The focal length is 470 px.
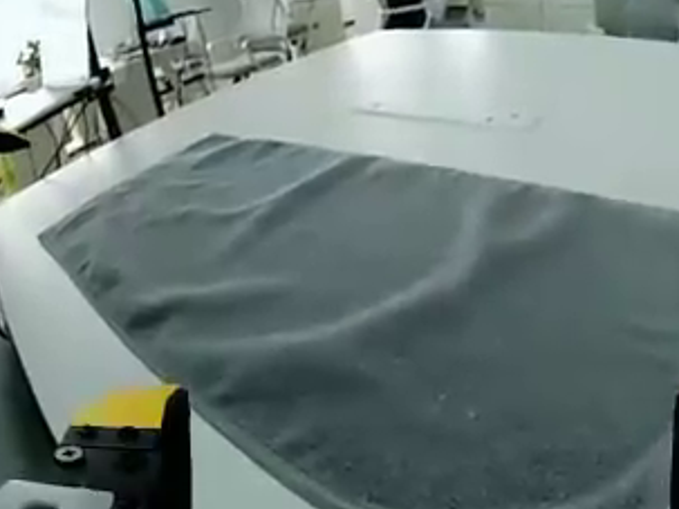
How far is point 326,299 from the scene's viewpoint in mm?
351

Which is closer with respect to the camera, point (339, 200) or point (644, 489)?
point (644, 489)

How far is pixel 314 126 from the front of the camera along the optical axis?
0.681m

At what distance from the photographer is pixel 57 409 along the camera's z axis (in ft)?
1.008

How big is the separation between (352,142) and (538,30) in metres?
2.469

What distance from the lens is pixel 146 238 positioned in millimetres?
491

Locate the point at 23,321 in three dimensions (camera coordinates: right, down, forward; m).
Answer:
(-0.332, 0.081, 0.412)

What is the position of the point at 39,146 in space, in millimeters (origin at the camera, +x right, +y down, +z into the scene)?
(-1797, -546, 2338)

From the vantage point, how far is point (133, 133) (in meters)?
0.901

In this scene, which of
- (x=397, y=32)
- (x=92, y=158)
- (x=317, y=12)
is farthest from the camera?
(x=317, y=12)

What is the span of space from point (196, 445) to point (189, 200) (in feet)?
1.125

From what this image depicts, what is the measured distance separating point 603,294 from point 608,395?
3.43 inches

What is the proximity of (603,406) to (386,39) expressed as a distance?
1161 millimetres

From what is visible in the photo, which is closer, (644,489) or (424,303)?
(644,489)

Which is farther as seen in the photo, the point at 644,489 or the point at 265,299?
the point at 265,299

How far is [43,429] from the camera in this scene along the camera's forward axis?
0.291 meters

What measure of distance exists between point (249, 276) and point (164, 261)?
0.109 m

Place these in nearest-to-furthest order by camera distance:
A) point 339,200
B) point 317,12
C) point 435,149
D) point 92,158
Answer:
1. point 339,200
2. point 435,149
3. point 92,158
4. point 317,12

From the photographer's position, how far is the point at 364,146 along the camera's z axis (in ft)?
1.908

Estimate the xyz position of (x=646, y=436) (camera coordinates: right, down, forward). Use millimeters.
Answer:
(153, 102, 197)

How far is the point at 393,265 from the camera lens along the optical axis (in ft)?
1.203

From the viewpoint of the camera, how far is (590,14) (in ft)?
6.878

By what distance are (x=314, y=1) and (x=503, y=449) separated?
459.6cm
